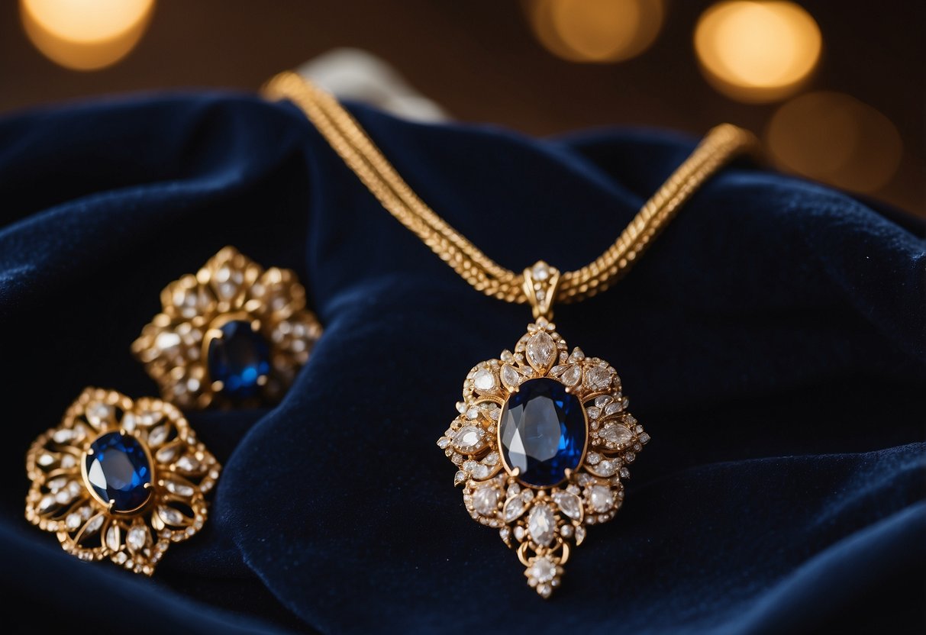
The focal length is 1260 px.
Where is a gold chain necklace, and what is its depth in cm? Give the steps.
Location: (534, 390)
Opposite edges: (297, 75), (582, 538)
Size in the image = √((582 - 297)² + (538 - 75)²) = 544 px
Actual size ≈ 8.5 cm
Distance = focal length · actual size / size in the image = 1260 · 8.5 / 544 = 19.7 cm
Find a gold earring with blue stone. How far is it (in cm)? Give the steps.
Location: (120, 478)
Opposite edges: (27, 475), (215, 482)
Size in the image = √((215 - 27)² + (482 - 475)²) = 188 px
Actual size ≈ 3.0 cm
Distance = focal length · actual size / size in the image = 1260 · 3.0 / 188 = 20.1 cm
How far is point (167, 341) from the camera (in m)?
0.219
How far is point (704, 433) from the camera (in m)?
0.215
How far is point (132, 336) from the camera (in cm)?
22.4
